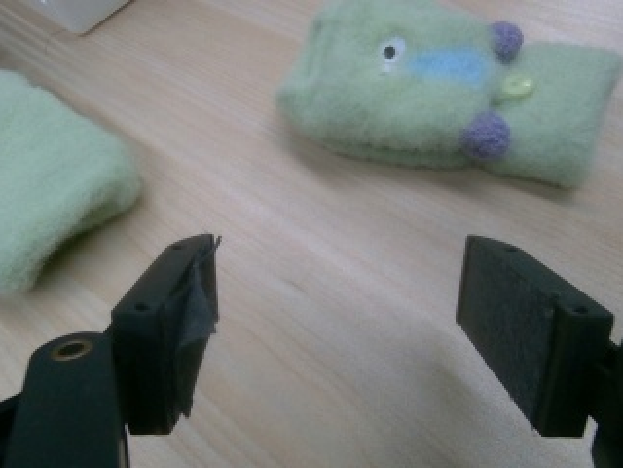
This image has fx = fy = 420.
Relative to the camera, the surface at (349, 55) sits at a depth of 0.152 m.
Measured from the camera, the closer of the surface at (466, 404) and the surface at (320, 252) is the surface at (466, 404).
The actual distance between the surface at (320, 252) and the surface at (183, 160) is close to 0.070 m.
